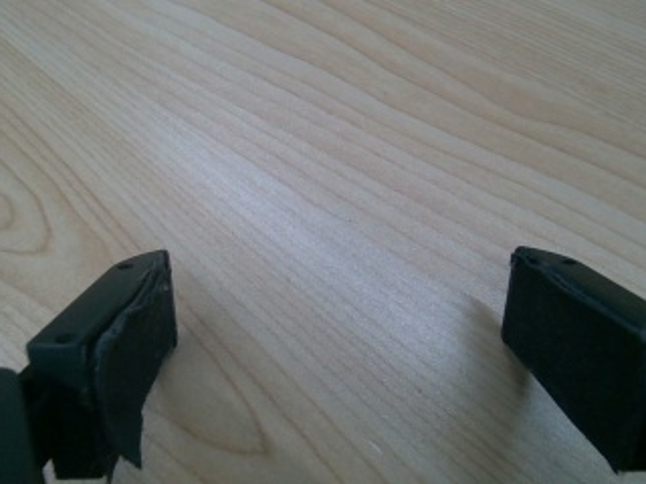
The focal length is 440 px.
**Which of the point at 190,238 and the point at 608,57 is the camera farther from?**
point at 608,57

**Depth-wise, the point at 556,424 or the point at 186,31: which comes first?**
point at 556,424

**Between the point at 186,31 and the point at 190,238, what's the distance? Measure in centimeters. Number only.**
8.7

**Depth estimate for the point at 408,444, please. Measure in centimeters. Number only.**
9.3

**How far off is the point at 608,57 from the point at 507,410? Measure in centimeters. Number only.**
13.1

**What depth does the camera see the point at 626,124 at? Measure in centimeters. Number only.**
14.0

